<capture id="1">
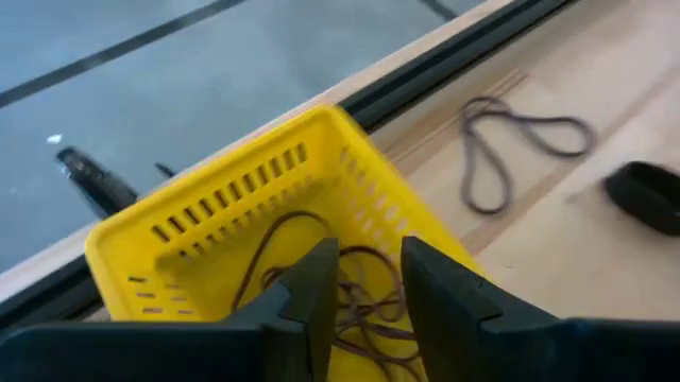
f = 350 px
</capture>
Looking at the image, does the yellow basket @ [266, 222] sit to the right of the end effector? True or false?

false

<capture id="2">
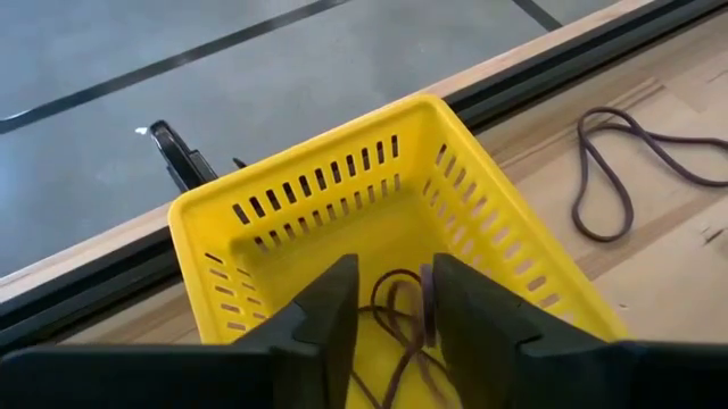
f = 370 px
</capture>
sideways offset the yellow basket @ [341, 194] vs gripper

From here, 2.2 cm left.

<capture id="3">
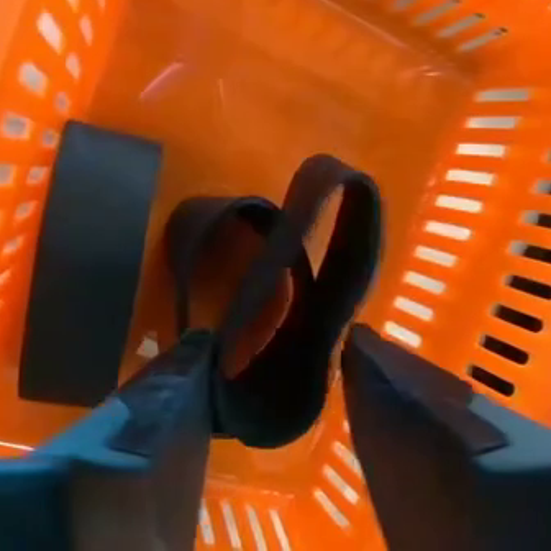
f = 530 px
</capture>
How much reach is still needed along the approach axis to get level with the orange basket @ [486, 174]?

Roughly 3.0 cm ahead of the tips.

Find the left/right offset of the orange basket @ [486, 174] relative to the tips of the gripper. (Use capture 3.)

That's 5.0 cm right.

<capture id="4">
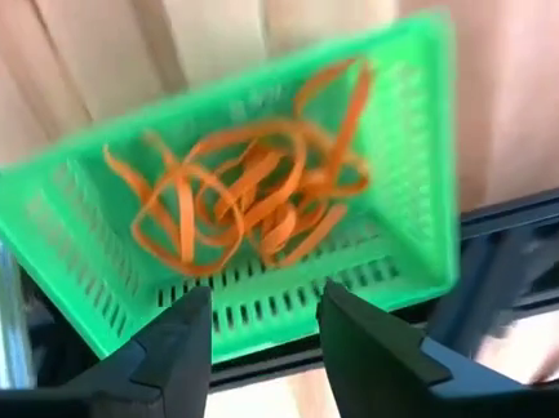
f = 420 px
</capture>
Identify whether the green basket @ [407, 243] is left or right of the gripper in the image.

I'm going with right.

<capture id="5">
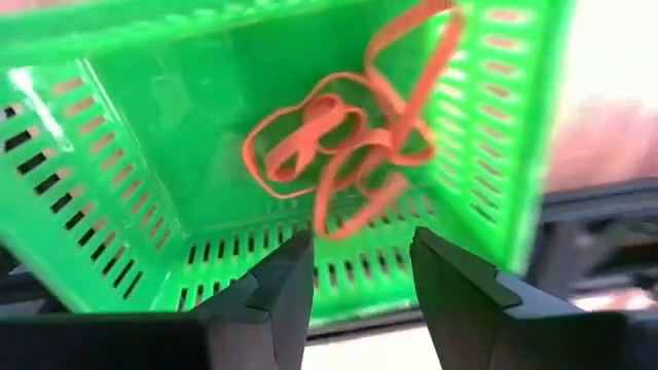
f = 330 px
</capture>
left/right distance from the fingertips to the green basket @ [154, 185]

8.8 cm left or so.

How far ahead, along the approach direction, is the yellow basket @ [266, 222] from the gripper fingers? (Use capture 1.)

7.0 cm more.

